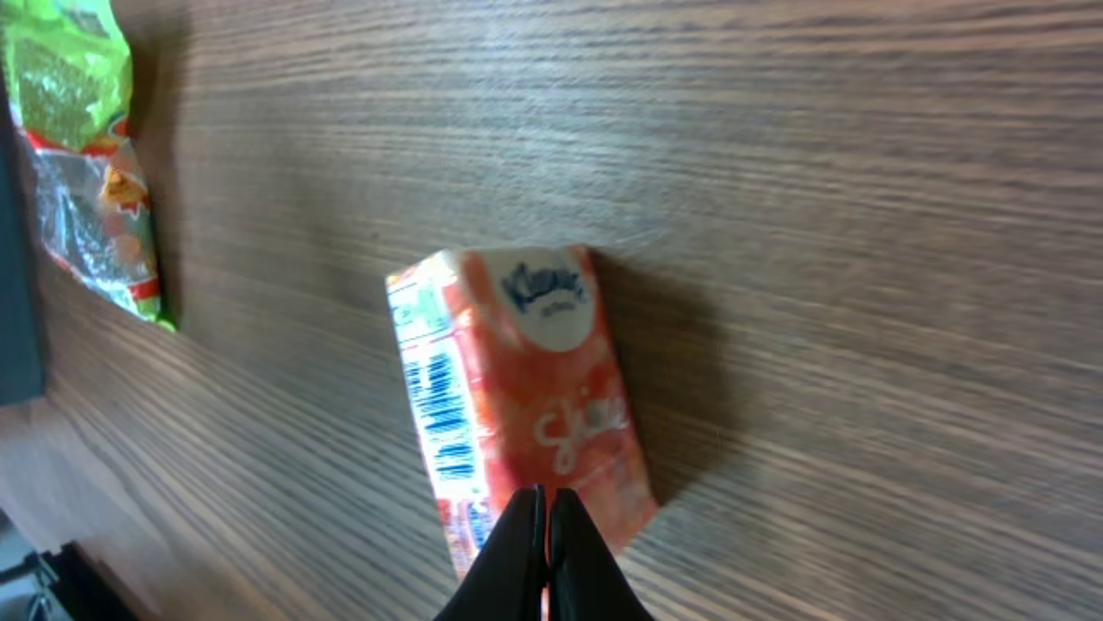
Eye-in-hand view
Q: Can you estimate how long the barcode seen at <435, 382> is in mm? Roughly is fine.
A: Along its longest axis, the barcode seen at <435, 382> measures 26 mm.
